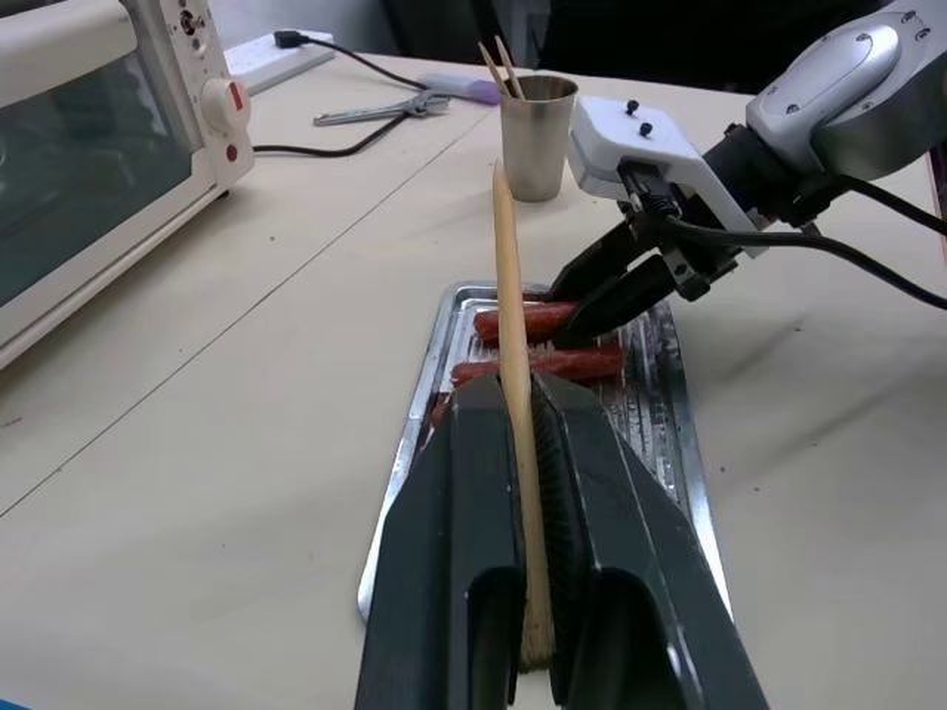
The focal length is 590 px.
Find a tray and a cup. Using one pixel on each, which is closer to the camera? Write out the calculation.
Tray: at (645, 400), depth ≈ 29.6 cm
Cup: at (534, 124), depth ≈ 43.6 cm
Depths: 29.6 < 43.6
Closer: tray
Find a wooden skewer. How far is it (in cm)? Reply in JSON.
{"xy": [537, 647], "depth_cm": 6.7}
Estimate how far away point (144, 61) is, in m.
0.348
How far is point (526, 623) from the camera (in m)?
0.068
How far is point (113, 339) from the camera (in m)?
0.355
